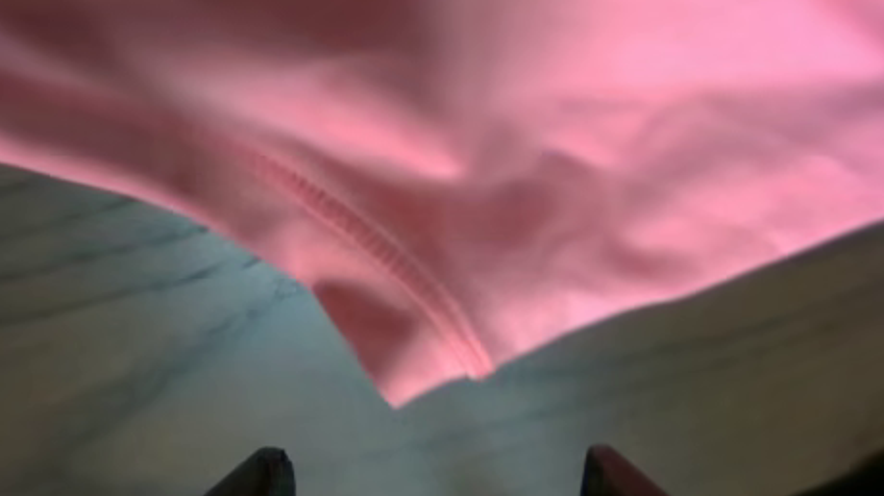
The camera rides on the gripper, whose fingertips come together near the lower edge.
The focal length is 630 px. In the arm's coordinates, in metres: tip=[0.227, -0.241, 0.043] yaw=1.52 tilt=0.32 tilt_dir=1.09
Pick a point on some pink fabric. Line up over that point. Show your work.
Pink fabric: at (519, 114)
Spot straight below the gripper: (354, 288)
Offset right in the image ≈ 0.033 m
Offset up in the image ≈ 0.037 m
Image right, in the arm's axes = (cos(yaw), sin(yaw)) = (cos(1.52), sin(1.52)) = (0.051, 0.999)
Image up, in the arm's axes = (-sin(yaw), cos(yaw)) = (-0.999, 0.051)
Move = offset right × image right + offset up × image up = 0.033 × (0.051, 0.999) + 0.037 × (-0.999, 0.051) = (-0.035, 0.035) m
Target = tip + move = (0.227, -0.241) + (-0.035, 0.035) = (0.192, -0.206) m
Length of the move = √((-0.035)² + 0.035²) = 0.049 m
Lined up before moving (within 0.02 m)? 0.049 ≥ 0.02, so no
